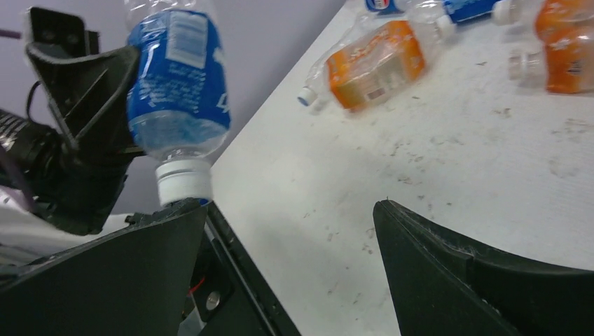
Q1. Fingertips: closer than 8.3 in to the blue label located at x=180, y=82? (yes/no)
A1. Yes.

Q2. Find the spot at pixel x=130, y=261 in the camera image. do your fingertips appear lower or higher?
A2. Higher.

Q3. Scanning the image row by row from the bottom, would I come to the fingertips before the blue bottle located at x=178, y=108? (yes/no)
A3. Yes.

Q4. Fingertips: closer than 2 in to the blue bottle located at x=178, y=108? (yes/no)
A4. No.

